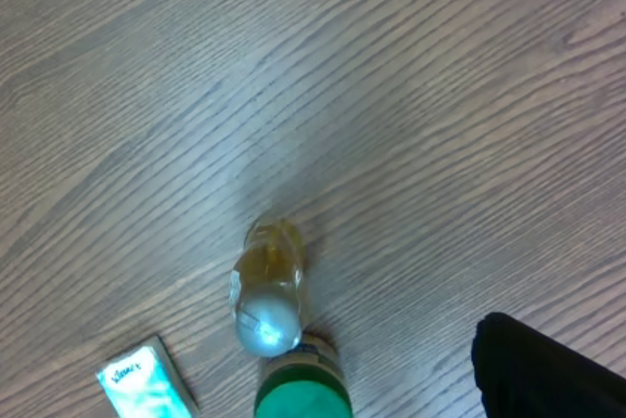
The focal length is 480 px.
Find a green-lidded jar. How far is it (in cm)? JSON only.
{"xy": [302, 400], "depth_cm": 30.8}
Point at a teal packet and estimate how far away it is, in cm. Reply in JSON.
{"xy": [140, 381], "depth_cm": 37.7}
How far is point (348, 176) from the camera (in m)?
0.386
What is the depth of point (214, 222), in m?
0.395
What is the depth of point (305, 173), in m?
0.389
